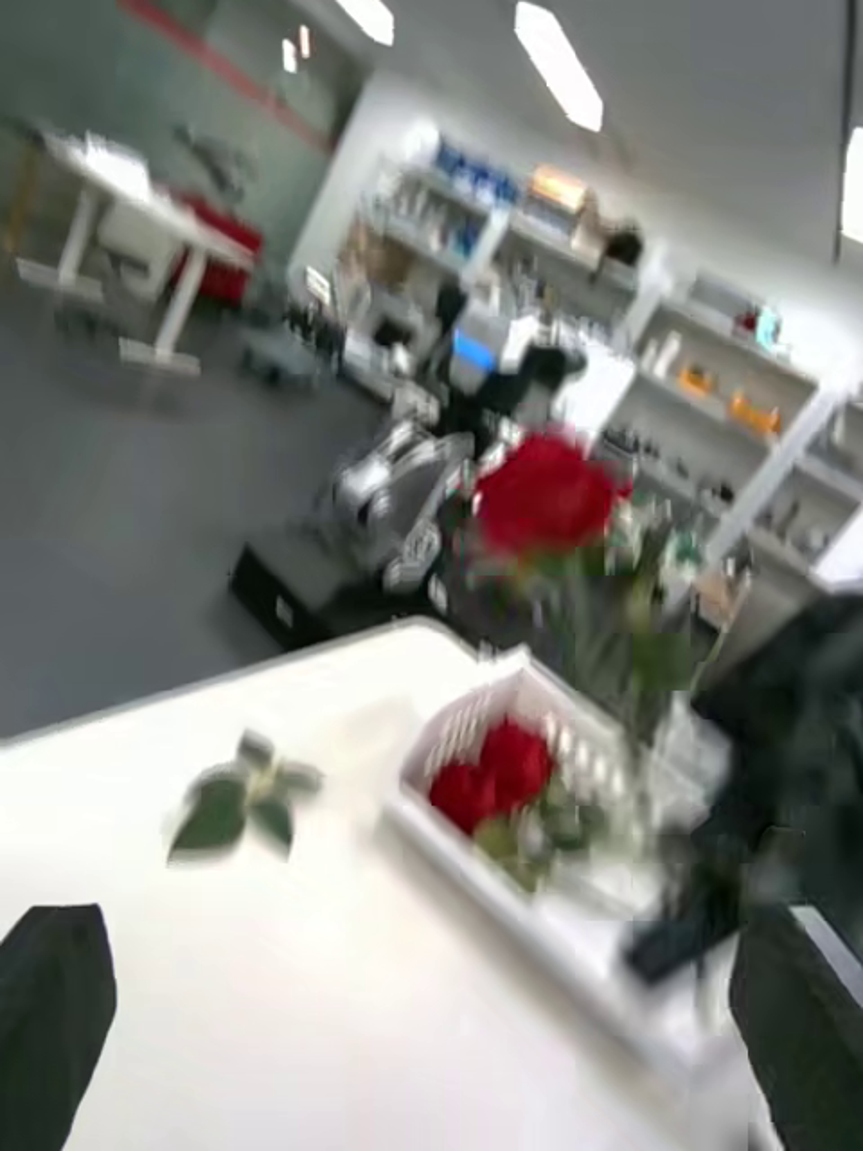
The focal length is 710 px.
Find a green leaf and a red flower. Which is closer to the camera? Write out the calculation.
Green leaf: pixel (216, 813), depth ≈ 57.0 cm
Red flower: pixel (520, 765), depth ≈ 70.7 cm
Depths: 57.0 < 70.7
Closer to the camera: green leaf
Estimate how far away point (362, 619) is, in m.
2.431
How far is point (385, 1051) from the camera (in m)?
0.472
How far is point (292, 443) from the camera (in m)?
4.409
